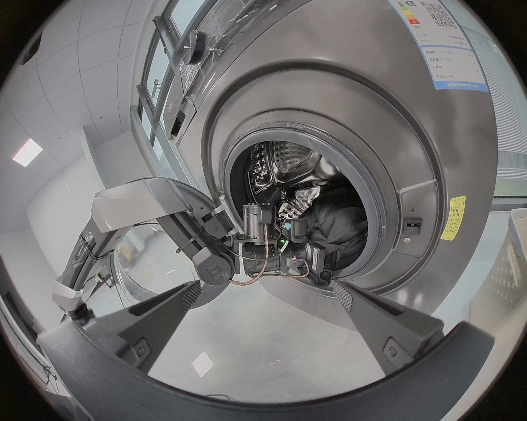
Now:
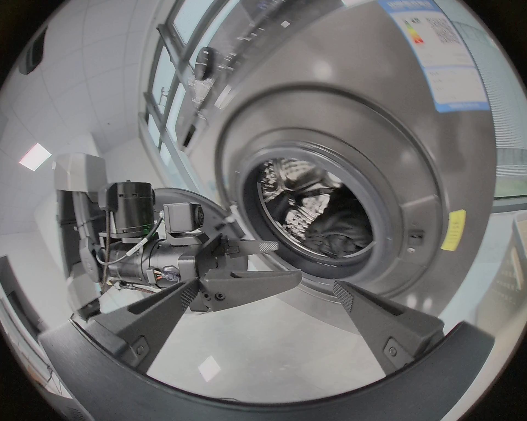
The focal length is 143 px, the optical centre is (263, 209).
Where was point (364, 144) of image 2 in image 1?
[359, 125]
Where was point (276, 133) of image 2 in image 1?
[266, 114]
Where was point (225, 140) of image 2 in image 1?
[213, 125]
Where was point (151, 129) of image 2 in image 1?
[144, 122]
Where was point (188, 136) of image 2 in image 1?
[176, 124]
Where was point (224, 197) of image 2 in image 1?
[213, 187]
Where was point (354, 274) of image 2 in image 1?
[346, 267]
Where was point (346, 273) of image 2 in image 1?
[338, 266]
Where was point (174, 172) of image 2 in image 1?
[166, 166]
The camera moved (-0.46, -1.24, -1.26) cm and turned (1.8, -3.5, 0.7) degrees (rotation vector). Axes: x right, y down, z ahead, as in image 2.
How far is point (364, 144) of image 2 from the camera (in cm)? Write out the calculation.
Match in image 1: (359, 125)
Lens distortion: too large to triangulate
Estimated depth: about 11.6 cm
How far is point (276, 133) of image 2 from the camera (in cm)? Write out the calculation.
Match in image 1: (266, 114)
Lens distortion: too large to triangulate
Estimated depth: about 17.7 cm
